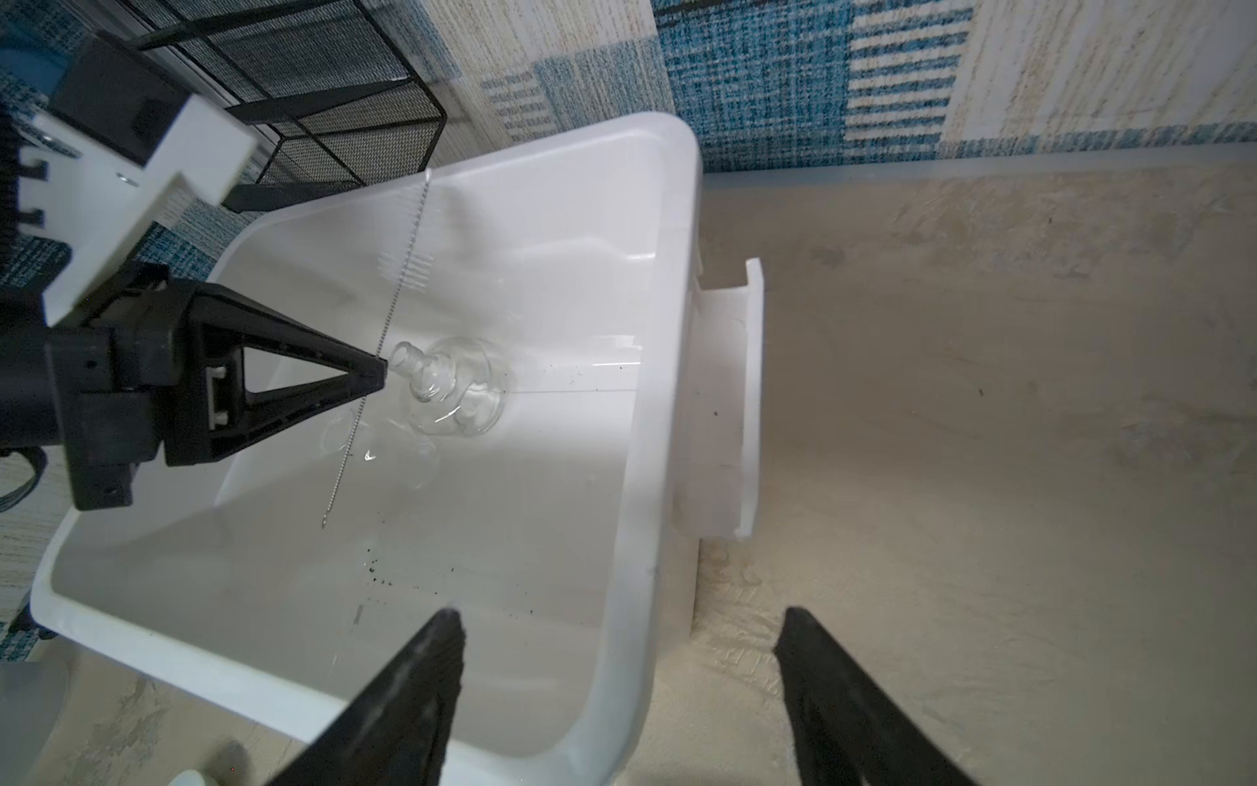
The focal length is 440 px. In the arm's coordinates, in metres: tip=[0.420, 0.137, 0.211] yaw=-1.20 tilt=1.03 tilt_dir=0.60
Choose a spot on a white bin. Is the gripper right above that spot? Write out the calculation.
White bin: at (185, 558)
Where the gripper would land: (646, 643)
Gap right in the image ~ -0.294 m
Gap up in the image ~ 0.048 m
Image right, in the arm's axes = (cos(yaw), sin(yaw)) = (cos(-1.20), sin(-1.20)) = (0.362, -0.932)
Image up, in the arm's axes = (-sin(yaw), cos(yaw)) = (0.932, 0.362)
Move = gap right * image right + gap up * image up = -0.294 * (0.362, -0.932) + 0.048 * (0.932, 0.362) = (-0.062, 0.291) m
New position = tip + move = (0.420, 0.137) + (-0.062, 0.291) = (0.358, 0.428) m
Distance to move = sqrt((-0.062)**2 + 0.291**2) = 0.298 m
Lined up (within 0.02 m)? 0.298 >= 0.02, so no
